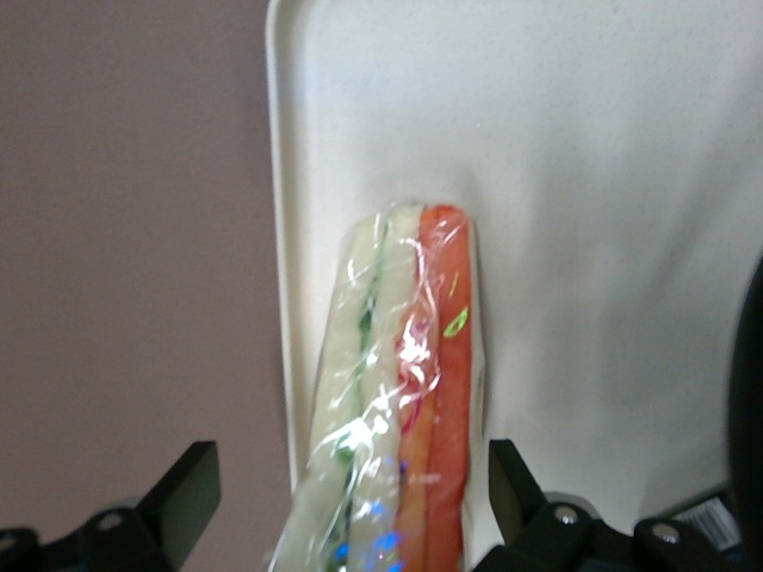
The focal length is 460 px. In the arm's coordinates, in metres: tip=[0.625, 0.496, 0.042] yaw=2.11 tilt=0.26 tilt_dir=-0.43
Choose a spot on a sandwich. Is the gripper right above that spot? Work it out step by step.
Sandwich: at (399, 393)
Going straight down, the gripper lands at: (357, 444)
Gap right in the image ≈ 0.014 m
Gap up in the image ≈ 0.020 m
Image right, in the arm's axes = (cos(yaw), sin(yaw)) = (cos(2.11), sin(2.11)) = (-0.513, 0.858)
Image up, in the arm's axes = (-sin(yaw), cos(yaw)) = (-0.858, -0.513)
Move = gap right × image right + gap up × image up = 0.014 × (-0.513, 0.858) + 0.020 × (-0.858, -0.513) = (-0.024, 0.002) m
Goal = tip + move = (0.625, 0.496) + (-0.024, 0.002) = (0.601, 0.498) m
Length of the move = √((-0.024)² + 0.002²) = 0.024 m
Lined up (within 0.02 m)? 0.024 ≥ 0.02, so no
